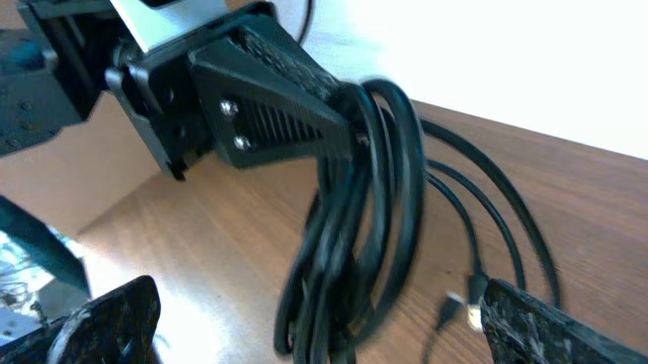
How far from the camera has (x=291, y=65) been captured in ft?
0.485

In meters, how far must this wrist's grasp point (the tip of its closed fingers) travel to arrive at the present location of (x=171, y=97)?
0.111

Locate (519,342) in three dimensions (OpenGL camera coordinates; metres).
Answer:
(0.048, -0.039, -0.079)

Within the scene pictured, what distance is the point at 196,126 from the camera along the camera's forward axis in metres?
0.167

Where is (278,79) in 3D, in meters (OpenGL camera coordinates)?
(-0.018, 0.043, -0.139)

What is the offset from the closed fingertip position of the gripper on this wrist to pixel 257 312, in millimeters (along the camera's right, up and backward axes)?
(-103, -180, -436)

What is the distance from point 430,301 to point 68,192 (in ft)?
2.916

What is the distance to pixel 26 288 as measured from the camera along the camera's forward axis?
220.3 centimetres

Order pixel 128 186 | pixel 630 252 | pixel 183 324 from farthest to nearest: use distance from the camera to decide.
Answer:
pixel 128 186 > pixel 183 324 > pixel 630 252

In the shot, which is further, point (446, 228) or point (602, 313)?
point (446, 228)

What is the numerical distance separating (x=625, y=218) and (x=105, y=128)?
1.051 meters

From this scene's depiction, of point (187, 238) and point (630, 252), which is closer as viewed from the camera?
point (630, 252)

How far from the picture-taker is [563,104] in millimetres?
530

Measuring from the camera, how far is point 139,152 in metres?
0.897

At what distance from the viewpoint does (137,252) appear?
0.735 meters

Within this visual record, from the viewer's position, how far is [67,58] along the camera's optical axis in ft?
0.628

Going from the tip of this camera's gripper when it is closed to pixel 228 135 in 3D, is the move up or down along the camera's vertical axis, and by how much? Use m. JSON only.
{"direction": "up", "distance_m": 0.057}

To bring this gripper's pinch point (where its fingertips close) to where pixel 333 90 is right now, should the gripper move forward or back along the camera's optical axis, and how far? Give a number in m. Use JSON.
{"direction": "forward", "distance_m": 0.045}

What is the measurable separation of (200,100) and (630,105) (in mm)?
586

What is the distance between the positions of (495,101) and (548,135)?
0.360 feet

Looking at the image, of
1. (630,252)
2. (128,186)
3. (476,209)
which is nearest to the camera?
(630,252)

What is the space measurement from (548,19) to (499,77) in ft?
0.408

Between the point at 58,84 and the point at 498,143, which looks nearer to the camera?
the point at 58,84

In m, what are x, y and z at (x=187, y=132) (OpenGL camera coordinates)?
(-0.067, 0.024, -0.165)

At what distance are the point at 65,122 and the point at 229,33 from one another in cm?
12.7

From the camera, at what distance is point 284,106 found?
0.139 meters

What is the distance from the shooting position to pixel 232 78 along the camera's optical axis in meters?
0.139
